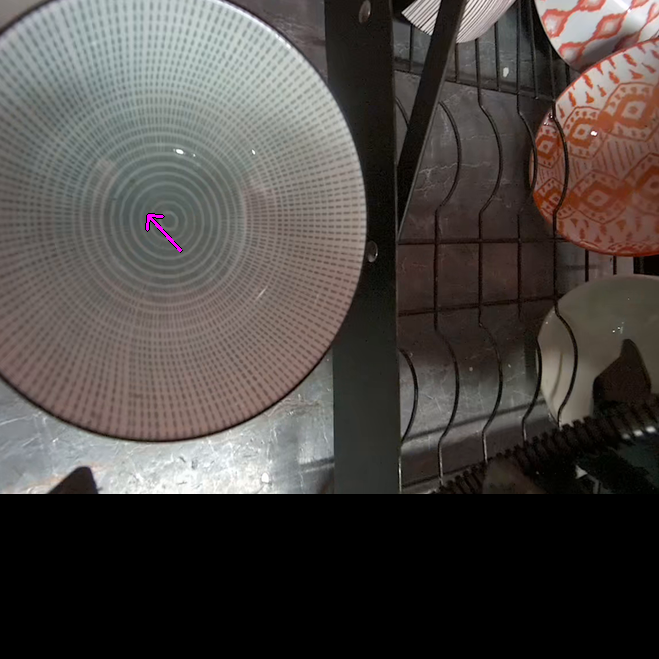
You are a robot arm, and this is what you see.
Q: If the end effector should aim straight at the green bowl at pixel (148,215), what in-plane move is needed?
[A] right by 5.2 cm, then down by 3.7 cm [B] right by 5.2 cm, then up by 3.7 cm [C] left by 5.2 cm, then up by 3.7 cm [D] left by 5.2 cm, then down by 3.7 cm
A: [C]
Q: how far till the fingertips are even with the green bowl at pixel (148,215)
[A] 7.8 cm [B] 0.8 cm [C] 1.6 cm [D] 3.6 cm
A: [A]
